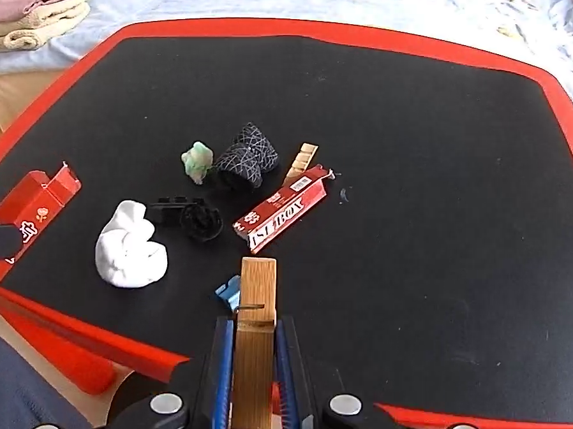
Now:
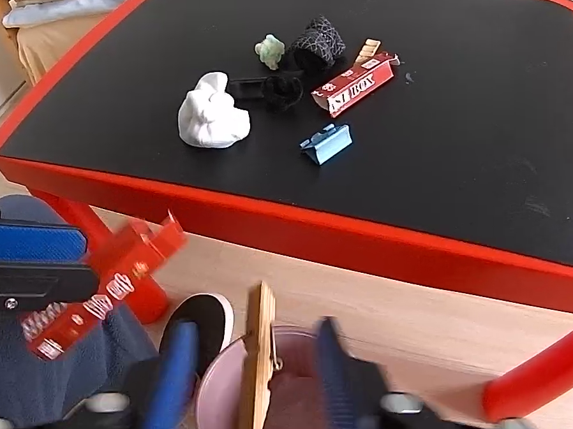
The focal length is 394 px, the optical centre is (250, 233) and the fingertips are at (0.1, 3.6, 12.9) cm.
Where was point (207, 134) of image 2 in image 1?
[121, 277]
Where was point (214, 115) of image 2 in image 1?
[125, 264]
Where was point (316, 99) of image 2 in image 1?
[238, 232]
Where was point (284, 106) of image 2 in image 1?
[203, 239]
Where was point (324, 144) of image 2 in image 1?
[241, 290]
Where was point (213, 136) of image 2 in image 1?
[127, 280]
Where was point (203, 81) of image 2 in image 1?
[120, 209]
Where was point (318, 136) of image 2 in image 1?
[236, 279]
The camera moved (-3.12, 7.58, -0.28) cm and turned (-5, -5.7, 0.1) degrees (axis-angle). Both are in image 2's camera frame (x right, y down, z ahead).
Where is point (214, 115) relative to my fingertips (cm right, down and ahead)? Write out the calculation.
In image 1: (125, 264)
Lens distortion: small
Corrected for the turn = (125, 264) rotated by (5, 5.7, -0.1) degrees = (167, 229)
Shift in y = 229 - 115 = 114 px
Pixels from centre = 229 - 233 = -4 px
Depth = (focal length × move down - pixels from centre × move ahead) / shift = (394 × 7.58 - (-4) × (-0.28)) / 114 = (2986.52 - 1.12) / 114 = 2985.4 / 114 = 26.2 cm
Right of the camera ≈ -2.4 cm
Down from the camera ≈ -8.2 cm
Offset = (right, down, depth) - fingertips = (-2.4, -8.2, 26.2) - (0.1, 3.6, 12.9) = (-2.5, -11.8, 13.3) cm
Between the fingers? no
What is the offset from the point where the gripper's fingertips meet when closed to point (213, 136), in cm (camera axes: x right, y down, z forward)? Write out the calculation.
In image 1: (127, 280)
Lens distortion: small
Corrected for the turn = (127, 280) rotated by (5, 5.7, -0.1) degrees = (170, 245)
Shift in y = 245 - 136 = 109 px
Pixels from centre = 245 - 233 = 12 px
Depth = (focal length × move down - pixels from centre × move ahead) / shift = (394 × 7.58 - 12 × (-0.28)) / 109 = (2986.52 - (-3.36)) / 109 = 2989.88 / 109 = 27.4 cm
Right of the camera ≈ -2.6 cm
Down from the camera ≈ -6.9 cm
Offset = (right, down, depth) - fingertips = (-2.6, -6.9, 27.4) - (0.1, 3.6, 12.9) = (-2.7, -10.5, 14.5) cm
Between the fingers? no
